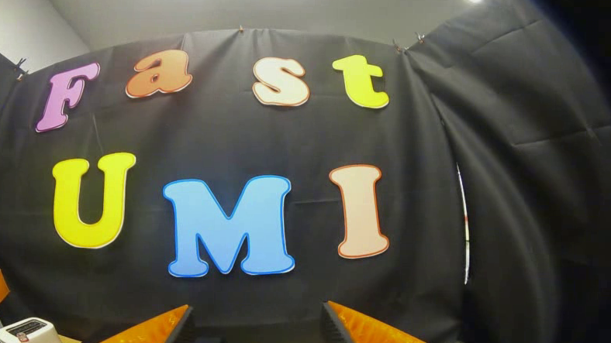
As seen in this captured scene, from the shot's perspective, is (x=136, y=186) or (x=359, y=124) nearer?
(x=136, y=186)

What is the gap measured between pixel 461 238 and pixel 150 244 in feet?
3.161

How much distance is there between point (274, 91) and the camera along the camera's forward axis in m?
0.701

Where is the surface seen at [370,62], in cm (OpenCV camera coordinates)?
(25.8, -46.0, 81.6)

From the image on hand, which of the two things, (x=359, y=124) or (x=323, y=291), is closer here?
(x=323, y=291)

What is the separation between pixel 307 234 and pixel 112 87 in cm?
81.4

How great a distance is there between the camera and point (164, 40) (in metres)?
0.691

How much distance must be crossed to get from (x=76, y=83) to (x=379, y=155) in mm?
1080

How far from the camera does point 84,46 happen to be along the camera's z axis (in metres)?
0.750

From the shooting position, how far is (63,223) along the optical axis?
0.445 meters

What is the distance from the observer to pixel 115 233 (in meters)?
0.500

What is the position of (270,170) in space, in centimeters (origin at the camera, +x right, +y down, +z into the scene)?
(-9.1, -0.3, 64.0)

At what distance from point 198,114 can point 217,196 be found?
0.273 meters

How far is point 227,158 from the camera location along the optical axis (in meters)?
0.622

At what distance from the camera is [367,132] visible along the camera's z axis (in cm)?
72.8

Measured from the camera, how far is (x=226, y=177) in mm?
609

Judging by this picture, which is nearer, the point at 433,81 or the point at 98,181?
the point at 98,181

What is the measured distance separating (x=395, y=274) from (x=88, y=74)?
129.2 cm

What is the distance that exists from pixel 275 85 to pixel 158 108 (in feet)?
1.165

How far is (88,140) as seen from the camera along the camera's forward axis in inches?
21.00

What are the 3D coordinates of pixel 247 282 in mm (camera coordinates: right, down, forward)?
(-141, 328, 569)
